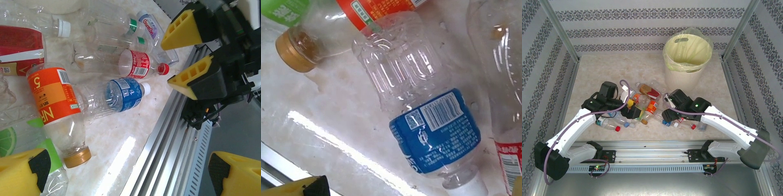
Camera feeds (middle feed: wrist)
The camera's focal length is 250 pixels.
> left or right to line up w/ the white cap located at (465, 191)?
Right
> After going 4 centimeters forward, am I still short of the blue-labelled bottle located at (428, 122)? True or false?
True
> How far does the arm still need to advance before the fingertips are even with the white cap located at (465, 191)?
About 7.1 centimeters
